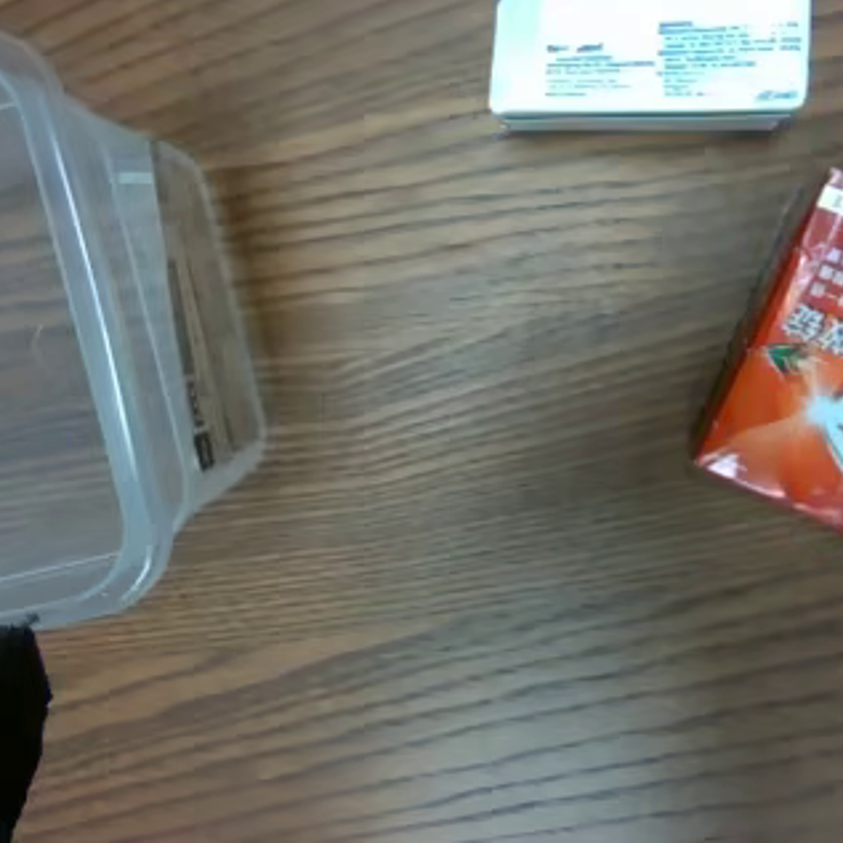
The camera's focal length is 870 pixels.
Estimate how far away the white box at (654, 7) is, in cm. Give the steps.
True span ≈ 7.7 cm
Edge pixels: (498, 7), (809, 7)
Apparent span = 809 − 498 = 311 px
Distance = focal length × true span ÷ apparent span = 870 × 7.7 ÷ 311 = 21.5 cm
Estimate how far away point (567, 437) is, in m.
0.270
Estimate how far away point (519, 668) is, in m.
0.281
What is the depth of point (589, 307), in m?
0.265
